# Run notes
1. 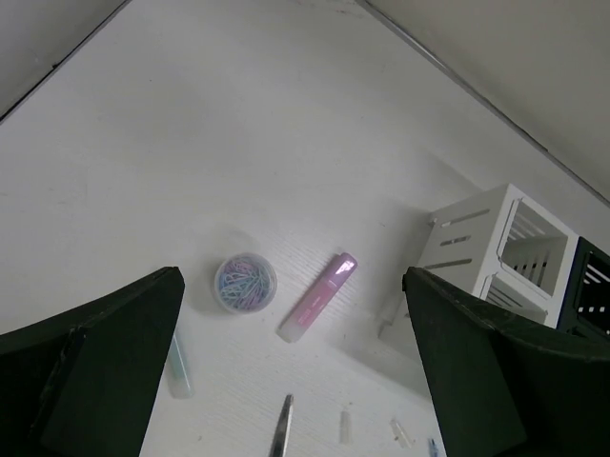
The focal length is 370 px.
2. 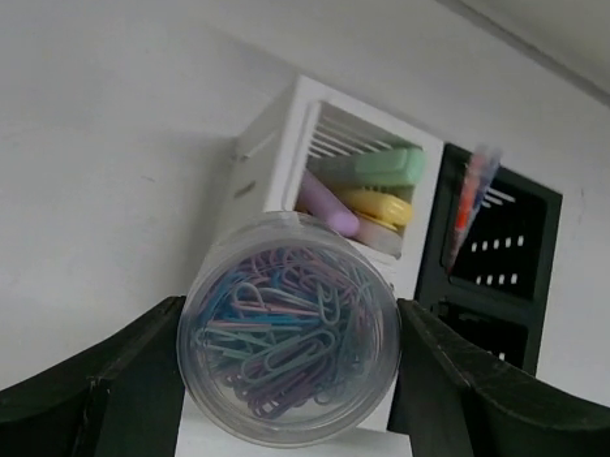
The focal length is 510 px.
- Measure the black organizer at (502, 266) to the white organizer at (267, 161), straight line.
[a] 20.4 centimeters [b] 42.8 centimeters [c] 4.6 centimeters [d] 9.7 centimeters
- a
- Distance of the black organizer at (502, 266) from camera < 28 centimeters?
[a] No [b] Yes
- a
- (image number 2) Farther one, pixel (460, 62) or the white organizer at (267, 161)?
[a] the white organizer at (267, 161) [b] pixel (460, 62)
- b
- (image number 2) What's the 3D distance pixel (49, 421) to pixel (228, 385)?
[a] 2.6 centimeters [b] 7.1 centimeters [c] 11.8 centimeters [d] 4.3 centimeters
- b
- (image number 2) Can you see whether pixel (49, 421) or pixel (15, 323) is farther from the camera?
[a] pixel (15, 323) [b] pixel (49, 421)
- a
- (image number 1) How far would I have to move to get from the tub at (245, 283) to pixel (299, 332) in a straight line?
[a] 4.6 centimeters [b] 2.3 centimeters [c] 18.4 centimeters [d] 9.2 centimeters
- d
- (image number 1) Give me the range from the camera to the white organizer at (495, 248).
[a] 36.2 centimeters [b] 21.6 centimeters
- a
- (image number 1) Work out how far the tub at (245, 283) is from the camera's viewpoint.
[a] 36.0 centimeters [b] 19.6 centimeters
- a
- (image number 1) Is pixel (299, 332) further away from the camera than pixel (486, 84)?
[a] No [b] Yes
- a
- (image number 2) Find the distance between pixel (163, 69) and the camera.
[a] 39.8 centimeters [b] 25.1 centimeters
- a
